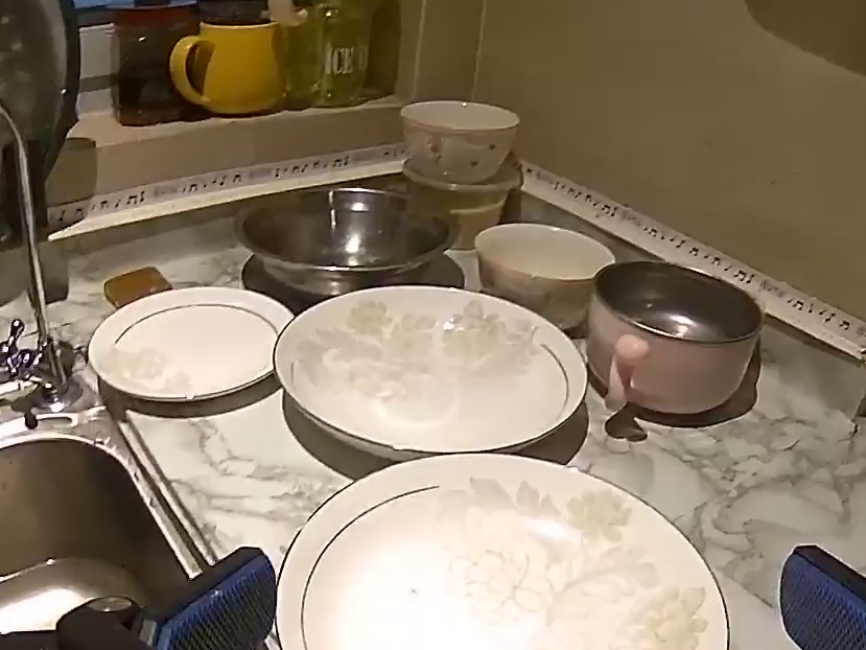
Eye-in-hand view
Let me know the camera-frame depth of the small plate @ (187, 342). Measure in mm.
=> 539 mm.
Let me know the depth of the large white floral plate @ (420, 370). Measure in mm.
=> 547 mm.
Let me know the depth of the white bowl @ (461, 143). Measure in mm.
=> 678 mm.
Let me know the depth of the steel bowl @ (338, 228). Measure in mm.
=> 666 mm.
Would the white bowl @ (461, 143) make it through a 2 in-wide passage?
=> No.
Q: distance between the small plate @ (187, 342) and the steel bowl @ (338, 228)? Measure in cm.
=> 18.4 cm.
